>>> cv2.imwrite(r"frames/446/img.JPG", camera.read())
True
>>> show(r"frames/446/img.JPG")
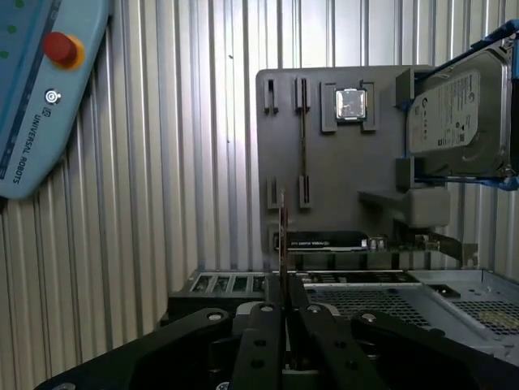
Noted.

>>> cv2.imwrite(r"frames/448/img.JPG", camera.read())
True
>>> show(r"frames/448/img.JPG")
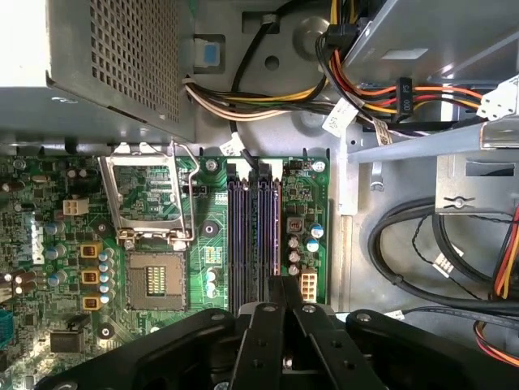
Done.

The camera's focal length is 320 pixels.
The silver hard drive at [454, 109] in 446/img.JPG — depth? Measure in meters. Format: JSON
{"result_m": 0.276}
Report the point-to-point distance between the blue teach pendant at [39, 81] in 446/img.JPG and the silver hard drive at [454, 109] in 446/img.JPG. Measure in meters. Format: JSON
{"result_m": 0.411}
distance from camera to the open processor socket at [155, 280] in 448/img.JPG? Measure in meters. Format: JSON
{"result_m": 0.223}
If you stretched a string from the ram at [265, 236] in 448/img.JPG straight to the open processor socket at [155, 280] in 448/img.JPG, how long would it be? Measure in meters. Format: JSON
{"result_m": 0.084}
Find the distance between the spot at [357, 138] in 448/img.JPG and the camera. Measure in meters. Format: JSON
{"result_m": 0.218}
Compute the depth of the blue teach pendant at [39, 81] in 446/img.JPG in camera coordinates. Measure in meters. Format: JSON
{"result_m": 0.338}
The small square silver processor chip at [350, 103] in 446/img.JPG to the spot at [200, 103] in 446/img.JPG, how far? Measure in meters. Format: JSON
{"result_m": 0.171}
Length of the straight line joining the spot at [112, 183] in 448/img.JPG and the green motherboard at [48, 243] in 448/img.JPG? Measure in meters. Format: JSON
{"result_m": 0.071}
